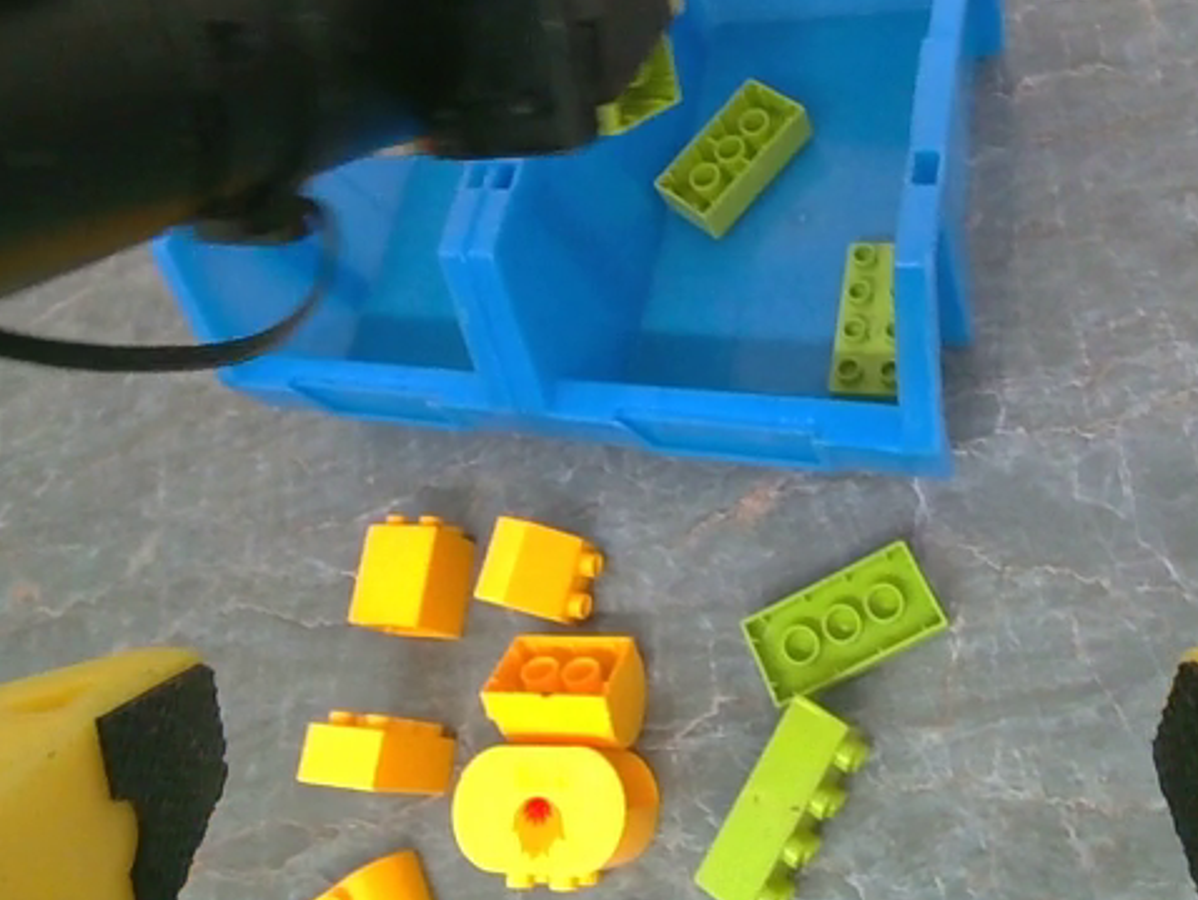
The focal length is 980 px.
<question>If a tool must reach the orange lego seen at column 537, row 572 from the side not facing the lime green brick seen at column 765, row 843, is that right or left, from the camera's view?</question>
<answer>Left</answer>
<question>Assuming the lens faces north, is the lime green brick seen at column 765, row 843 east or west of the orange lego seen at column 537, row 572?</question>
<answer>East</answer>
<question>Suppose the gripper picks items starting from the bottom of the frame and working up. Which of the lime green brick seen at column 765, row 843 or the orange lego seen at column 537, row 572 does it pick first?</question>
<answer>The lime green brick</answer>
